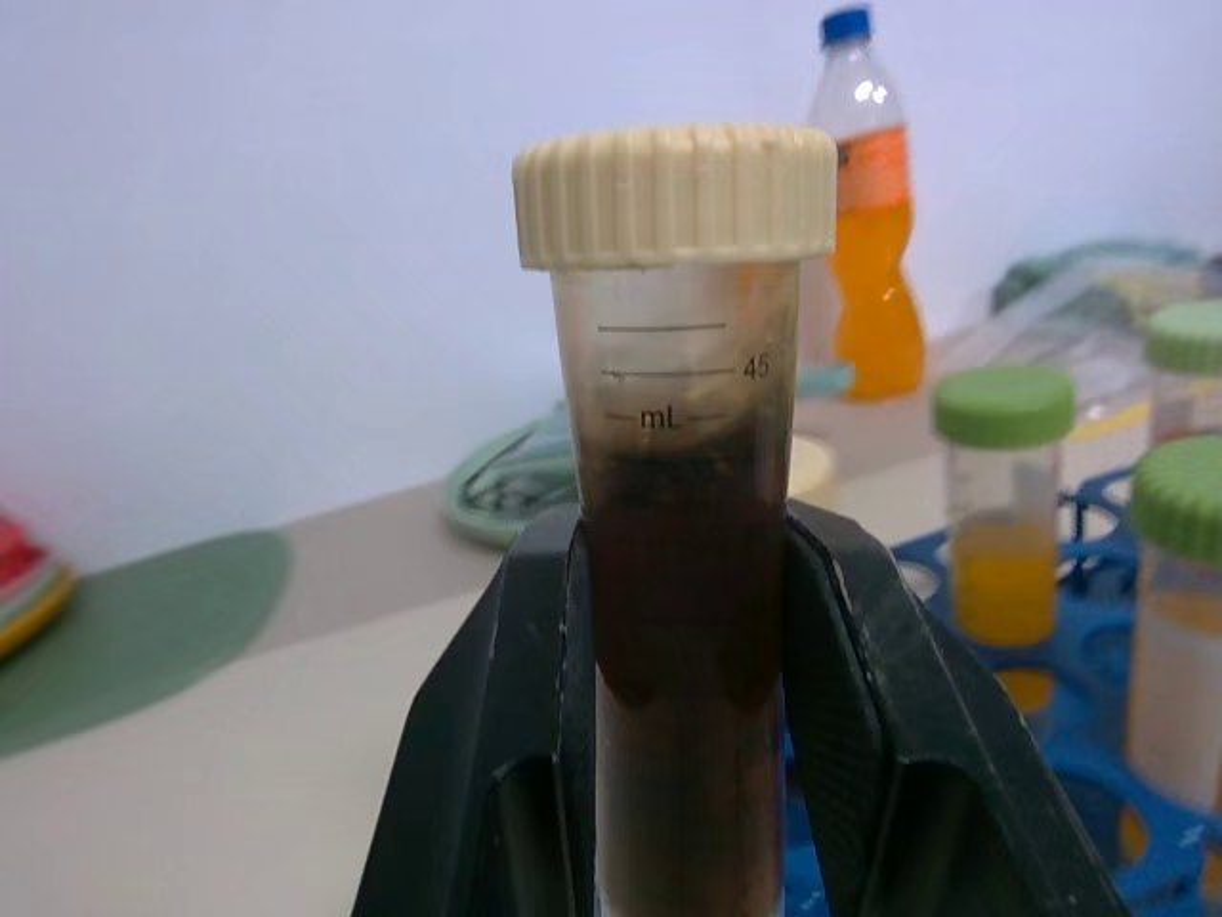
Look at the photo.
I'm about to grab the cream cap at pixel <718, 191>. How wide is it? Reply in plain English.
Probably around 1.2 centimeters.

how long the cream cap at pixel <718, 191> is? Reply in plain English.
I make the cream cap at pixel <718, 191> about 3.1 centimeters.

Need depth of the cream cap at pixel <718, 191> from the camera. Reply in plain English.
It's about 6.7 centimeters away.

